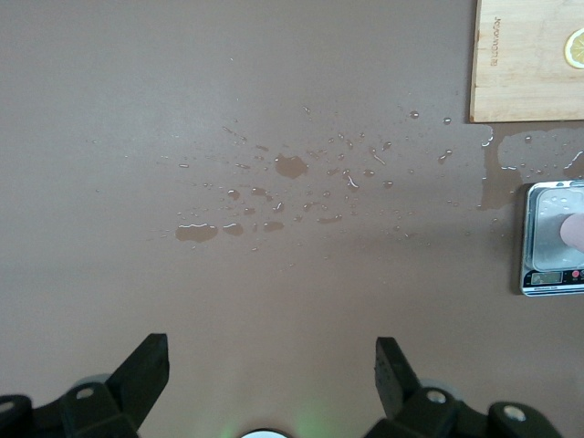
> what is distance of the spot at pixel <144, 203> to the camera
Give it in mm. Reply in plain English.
Measured from the camera, the spot at pixel <144, 203> is 604 millimetres away.
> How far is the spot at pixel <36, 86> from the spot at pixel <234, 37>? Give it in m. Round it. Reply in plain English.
The spot at pixel <36, 86> and the spot at pixel <234, 37> are 0.33 metres apart.
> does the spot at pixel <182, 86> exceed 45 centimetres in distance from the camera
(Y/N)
Y
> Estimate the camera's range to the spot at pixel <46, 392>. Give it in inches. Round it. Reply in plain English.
The range from the camera to the spot at pixel <46, 392> is 27 inches.
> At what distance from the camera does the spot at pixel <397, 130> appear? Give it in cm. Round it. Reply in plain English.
The spot at pixel <397, 130> is at a depth of 58 centimetres.
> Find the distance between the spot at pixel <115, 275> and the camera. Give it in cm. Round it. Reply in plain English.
The camera sees the spot at pixel <115, 275> at a depth of 63 centimetres.
